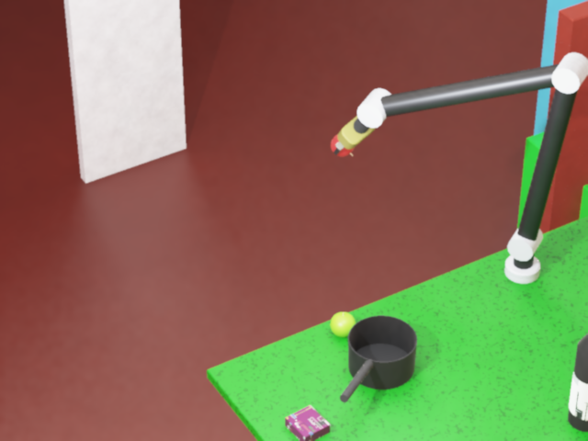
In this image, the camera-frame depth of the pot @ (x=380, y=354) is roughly 14.8 ft.
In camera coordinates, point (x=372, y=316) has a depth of 14.7 ft.
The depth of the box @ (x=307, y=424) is 14.1 ft.
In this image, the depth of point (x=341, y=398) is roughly 13.9 ft.
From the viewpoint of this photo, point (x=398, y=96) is 14.7 ft away.
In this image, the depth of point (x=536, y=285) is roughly 15.5 ft.
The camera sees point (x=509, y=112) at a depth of 21.9 ft.
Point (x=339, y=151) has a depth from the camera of 15.5 ft.
